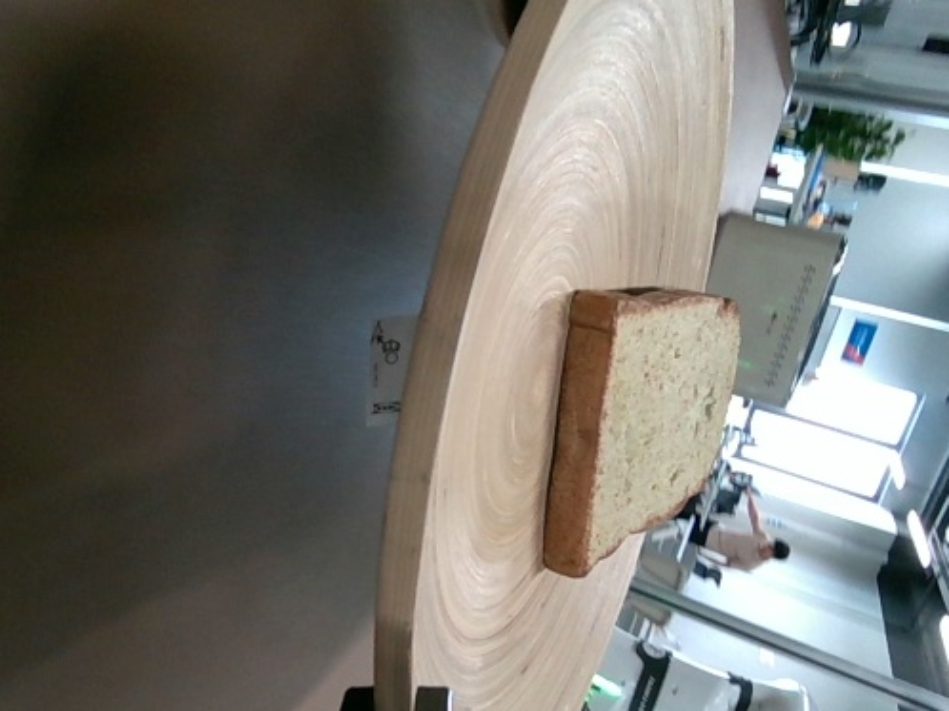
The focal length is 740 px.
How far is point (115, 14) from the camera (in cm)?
14.2
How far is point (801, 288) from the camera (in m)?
1.02
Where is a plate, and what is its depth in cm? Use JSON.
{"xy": [486, 424], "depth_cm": 19.9}
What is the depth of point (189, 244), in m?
0.18
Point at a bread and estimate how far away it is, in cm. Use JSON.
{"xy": [637, 427], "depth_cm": 26.9}
